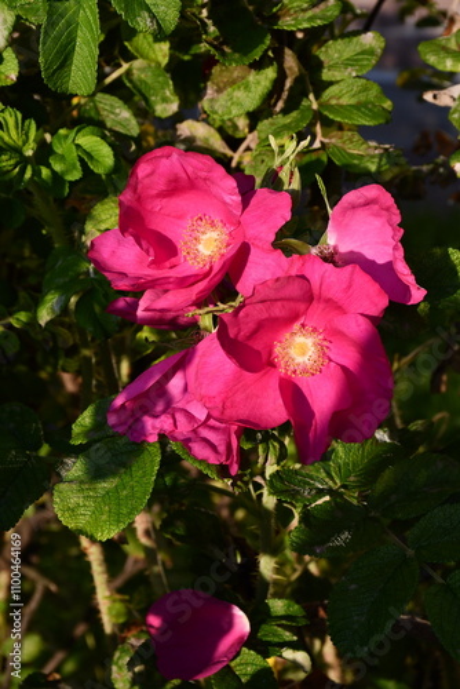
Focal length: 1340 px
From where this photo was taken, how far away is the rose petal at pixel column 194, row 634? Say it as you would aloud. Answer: fifty-five centimetres
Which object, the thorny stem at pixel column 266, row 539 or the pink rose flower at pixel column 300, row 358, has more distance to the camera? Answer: the thorny stem
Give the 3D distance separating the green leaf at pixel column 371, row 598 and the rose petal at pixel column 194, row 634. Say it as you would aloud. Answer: ten centimetres
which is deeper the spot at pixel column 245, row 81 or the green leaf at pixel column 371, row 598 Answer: the spot at pixel column 245, row 81
